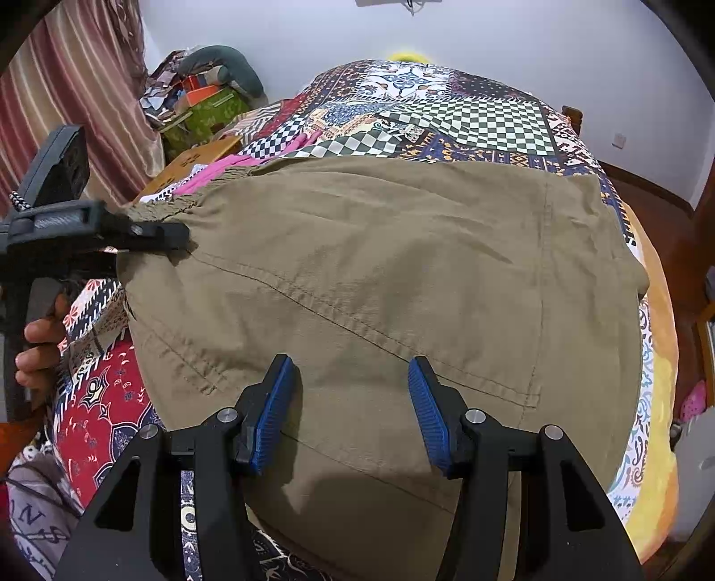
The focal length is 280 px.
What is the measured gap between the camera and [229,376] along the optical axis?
0.387 feet

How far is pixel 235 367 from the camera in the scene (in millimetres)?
120

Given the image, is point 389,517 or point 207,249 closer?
point 389,517

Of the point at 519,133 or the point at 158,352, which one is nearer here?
the point at 158,352

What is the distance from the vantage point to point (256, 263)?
15.5cm

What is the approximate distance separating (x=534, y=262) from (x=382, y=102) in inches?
19.67

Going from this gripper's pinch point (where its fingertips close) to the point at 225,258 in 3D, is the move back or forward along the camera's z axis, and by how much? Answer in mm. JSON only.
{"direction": "forward", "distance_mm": 32}

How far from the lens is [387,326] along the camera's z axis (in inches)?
5.00

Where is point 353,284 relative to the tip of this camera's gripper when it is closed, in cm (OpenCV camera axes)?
(0.1, -4.2, 0.8)

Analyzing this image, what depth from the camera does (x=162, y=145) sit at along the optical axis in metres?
1.260

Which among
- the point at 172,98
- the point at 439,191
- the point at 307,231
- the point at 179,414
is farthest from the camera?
the point at 172,98

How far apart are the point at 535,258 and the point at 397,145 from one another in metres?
0.227

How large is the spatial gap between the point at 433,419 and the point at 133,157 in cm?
193.4

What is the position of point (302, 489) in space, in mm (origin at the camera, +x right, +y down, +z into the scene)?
(-18, 74, 86)

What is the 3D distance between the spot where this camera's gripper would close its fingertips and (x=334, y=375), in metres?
0.015

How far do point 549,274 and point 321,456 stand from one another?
16.0 cm

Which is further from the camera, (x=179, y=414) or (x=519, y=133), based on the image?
(x=519, y=133)

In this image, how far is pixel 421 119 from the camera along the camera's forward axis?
0.330 meters

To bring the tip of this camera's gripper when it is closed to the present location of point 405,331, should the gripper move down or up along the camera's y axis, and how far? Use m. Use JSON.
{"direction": "up", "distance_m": 0.020}

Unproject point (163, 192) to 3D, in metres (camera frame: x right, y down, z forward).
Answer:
(-0.354, -0.196, 0.411)

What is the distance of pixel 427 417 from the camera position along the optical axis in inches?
3.21

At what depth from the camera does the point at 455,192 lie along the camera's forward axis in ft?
0.639

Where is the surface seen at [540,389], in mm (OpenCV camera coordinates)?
(88, 43, 100)

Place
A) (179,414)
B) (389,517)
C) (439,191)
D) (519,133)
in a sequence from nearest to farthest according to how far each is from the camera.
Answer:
1. (389,517)
2. (179,414)
3. (439,191)
4. (519,133)

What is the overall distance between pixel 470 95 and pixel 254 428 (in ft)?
1.977

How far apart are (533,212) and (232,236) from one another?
0.222 m

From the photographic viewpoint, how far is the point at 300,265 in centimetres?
14.9
